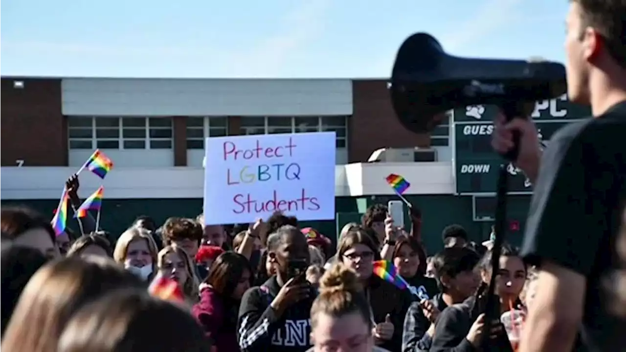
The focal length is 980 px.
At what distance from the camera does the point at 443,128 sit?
3769 cm

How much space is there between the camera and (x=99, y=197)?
10836 mm

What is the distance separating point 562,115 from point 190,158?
21930mm

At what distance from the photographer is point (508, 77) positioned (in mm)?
2279

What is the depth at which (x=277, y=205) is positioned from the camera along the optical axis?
35.6 ft

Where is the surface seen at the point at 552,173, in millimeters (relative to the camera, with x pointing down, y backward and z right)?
(-5, -2061, 501)

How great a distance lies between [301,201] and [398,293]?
4.62 metres

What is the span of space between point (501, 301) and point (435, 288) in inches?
88.6

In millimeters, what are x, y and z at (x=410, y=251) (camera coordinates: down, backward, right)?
(564, -7375, 728)

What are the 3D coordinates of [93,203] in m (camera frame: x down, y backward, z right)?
(0.29, -10.43, -2.32)

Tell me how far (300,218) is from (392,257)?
275 centimetres

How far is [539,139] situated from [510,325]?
1933mm

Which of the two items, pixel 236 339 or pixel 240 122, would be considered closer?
pixel 236 339

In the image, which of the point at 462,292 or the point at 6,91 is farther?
the point at 6,91

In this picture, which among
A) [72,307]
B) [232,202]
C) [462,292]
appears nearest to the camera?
[72,307]

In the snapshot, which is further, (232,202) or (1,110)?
(1,110)

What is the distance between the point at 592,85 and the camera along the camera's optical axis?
7.15 feet

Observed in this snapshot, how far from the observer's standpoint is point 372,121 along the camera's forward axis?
40.6m

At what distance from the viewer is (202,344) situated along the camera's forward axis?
5.04 ft

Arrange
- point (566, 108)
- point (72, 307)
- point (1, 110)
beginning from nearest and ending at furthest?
point (72, 307) < point (566, 108) < point (1, 110)

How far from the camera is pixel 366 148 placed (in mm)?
40594

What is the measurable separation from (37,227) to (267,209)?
7.37m

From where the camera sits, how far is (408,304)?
6316 mm
